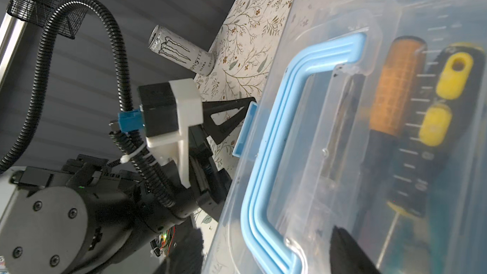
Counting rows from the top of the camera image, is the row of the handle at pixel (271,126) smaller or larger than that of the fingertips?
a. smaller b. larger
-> a
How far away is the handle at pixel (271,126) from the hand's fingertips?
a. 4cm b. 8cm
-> b
